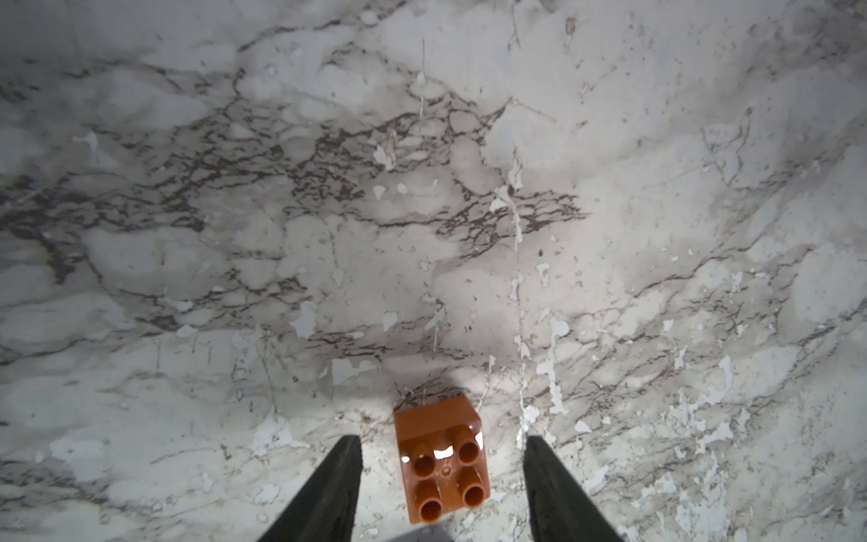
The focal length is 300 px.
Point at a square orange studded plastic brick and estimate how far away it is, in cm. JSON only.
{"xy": [440, 443], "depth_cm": 10.8}
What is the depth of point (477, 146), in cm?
12.7
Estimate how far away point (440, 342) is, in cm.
13.1
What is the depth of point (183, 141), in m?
0.105
